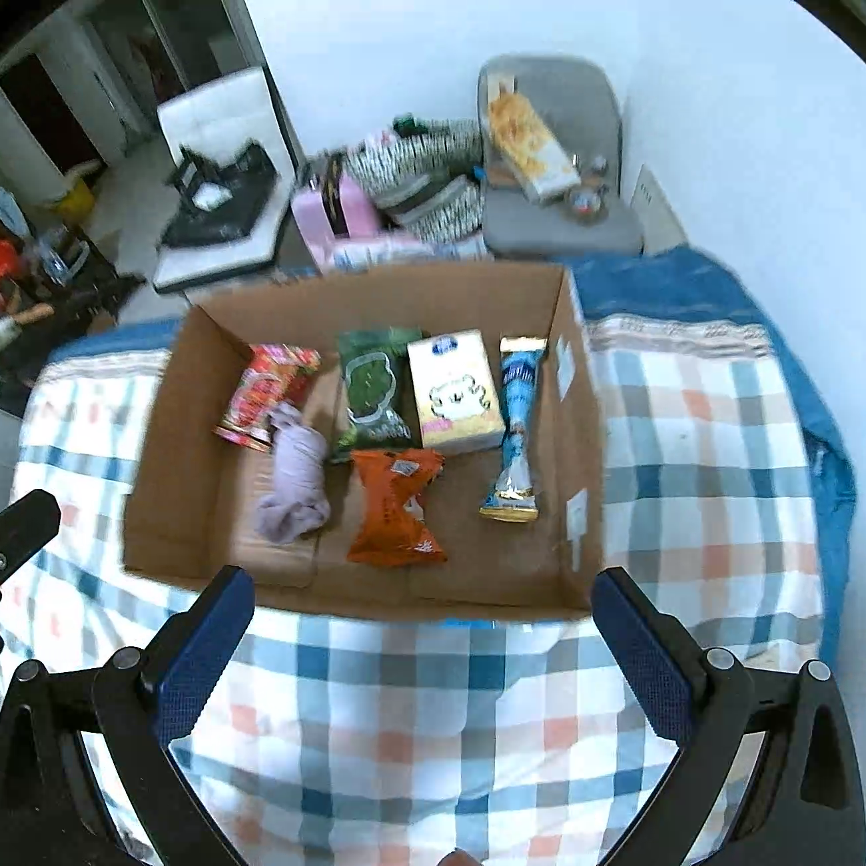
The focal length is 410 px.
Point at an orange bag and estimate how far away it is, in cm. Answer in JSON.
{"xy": [395, 510], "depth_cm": 28.4}
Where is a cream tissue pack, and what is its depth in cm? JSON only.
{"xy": [455, 394], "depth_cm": 30.7}
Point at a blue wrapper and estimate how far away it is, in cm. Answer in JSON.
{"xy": [518, 433], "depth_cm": 30.6}
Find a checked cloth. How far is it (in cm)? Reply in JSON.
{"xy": [691, 467], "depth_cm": 30.3}
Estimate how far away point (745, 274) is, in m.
0.453
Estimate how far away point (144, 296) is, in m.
1.541
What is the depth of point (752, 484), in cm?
29.2
